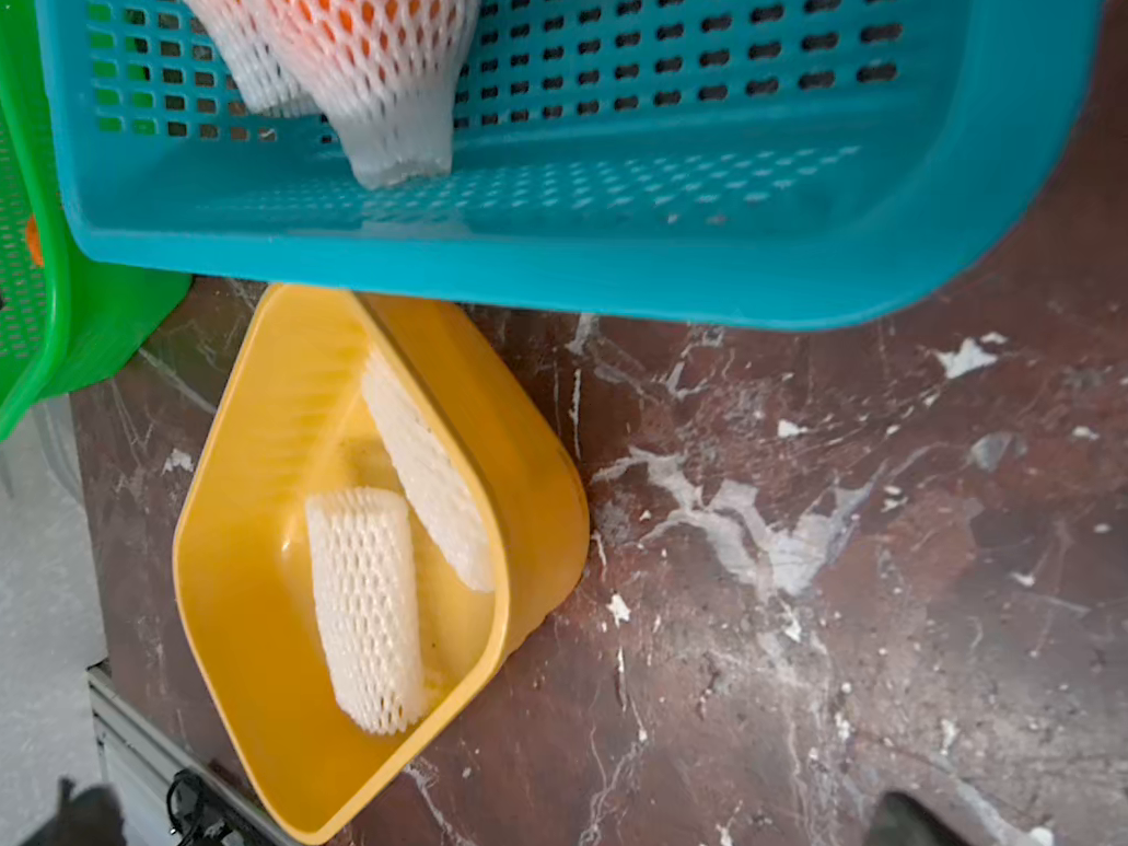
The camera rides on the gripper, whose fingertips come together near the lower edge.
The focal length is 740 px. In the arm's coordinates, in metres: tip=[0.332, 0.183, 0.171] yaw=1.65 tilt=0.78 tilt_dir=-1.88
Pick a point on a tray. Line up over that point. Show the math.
Tray: at (256, 650)
Spot straight below the gripper: (875, 507)
Error right in the picture ≈ -0.285 m
Error up in the picture ≈ -0.133 m
Picture right, in the arm's axes = (cos(yaw), sin(yaw)) = (cos(1.65), sin(1.65)) = (-0.079, 0.997)
Picture up, in the arm's axes = (-sin(yaw), cos(yaw)) = (-0.997, -0.079)
Move = error right · picture right + error up · picture up = -0.285 · (-0.079, 0.997) + (-0.133) · (-0.997, -0.079) = (0.155, -0.274) m
New position = tip + move = (0.332, 0.183) + (0.155, -0.274) = (0.487, -0.091) m
Distance to move = √(0.155² + (-0.274)²) = 0.315 m
Lined up before the move (within 0.02 m)? 0.315 ≥ 0.02, so no
